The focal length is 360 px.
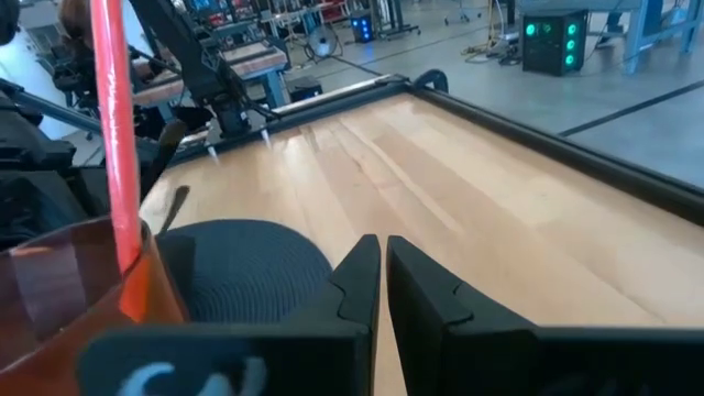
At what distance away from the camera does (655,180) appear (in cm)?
32.1

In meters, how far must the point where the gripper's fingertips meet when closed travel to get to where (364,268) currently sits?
0.031

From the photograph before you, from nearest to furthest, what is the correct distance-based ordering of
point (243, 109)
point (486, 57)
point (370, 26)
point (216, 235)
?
point (216, 235)
point (243, 109)
point (486, 57)
point (370, 26)

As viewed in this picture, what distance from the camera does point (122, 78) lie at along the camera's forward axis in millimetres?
110

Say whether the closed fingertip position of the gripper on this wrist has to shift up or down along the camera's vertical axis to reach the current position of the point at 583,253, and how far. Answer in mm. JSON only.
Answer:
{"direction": "down", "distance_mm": 29}

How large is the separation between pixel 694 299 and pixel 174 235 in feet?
1.652

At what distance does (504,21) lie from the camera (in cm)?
353.8

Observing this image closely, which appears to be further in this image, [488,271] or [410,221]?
[410,221]

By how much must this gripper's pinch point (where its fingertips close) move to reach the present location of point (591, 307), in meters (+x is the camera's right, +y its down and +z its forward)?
(0.155, 0.059, 0.133)

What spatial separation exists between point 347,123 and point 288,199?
251 mm

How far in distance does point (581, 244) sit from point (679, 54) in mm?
3277

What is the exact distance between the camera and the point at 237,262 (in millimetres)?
377

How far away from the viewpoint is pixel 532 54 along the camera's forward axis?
290.5cm

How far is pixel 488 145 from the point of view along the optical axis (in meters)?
0.481

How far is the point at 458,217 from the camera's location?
1.196ft

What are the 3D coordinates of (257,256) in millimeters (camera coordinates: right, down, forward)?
(-98, 66, 376)

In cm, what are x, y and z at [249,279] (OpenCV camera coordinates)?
(-9.9, 8.3, 34.7)

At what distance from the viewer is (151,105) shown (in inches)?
74.65

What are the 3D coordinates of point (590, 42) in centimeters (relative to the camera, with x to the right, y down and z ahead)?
(200.0, -127.0, 293.7)

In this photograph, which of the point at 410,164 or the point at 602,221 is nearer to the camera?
the point at 602,221

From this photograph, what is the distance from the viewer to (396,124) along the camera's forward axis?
0.620m

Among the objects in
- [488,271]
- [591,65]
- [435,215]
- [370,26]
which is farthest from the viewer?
[370,26]

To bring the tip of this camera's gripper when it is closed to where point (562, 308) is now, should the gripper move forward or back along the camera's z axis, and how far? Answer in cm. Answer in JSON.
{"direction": "forward", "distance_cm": 13.8}

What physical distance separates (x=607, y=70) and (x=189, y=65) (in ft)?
9.810

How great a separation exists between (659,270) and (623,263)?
0.82 inches

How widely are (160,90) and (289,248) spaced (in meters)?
1.874

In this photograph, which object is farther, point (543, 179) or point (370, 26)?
point (370, 26)
